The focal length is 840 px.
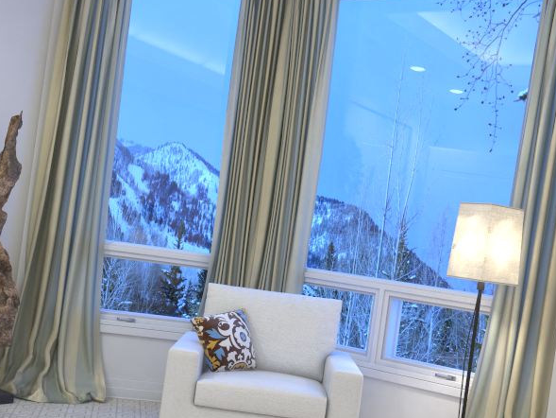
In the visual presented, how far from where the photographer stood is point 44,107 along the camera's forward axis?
4371 mm

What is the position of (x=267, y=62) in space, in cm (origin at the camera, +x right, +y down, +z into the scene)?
(-6, -79, 456)

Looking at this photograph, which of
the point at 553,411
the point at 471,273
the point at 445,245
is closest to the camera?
the point at 553,411

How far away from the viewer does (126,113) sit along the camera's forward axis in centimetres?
453

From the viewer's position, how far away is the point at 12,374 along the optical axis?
13.8 ft

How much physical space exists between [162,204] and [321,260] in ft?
3.01

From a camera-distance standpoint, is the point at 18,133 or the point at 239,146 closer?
the point at 18,133

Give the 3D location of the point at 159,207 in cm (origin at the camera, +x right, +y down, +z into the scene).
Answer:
(-65, -1, 456)

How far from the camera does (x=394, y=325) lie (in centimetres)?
407

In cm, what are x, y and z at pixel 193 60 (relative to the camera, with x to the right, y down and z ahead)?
(-46, -81, 461)

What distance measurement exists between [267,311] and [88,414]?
3.30 feet

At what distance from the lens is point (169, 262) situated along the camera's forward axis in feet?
14.8

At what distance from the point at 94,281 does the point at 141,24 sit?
1.40 meters

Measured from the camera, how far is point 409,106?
4230mm

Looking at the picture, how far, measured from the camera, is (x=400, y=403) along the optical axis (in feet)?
13.1

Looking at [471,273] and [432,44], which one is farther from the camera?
[432,44]

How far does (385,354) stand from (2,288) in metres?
1.87

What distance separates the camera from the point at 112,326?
4410 mm

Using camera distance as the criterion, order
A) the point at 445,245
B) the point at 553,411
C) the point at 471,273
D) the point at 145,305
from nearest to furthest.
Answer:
the point at 553,411, the point at 471,273, the point at 445,245, the point at 145,305

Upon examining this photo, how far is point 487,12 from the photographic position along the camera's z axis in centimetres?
405

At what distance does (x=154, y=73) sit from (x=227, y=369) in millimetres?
1795

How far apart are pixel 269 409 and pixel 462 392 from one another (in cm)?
100

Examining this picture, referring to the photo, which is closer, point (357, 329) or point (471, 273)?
point (471, 273)
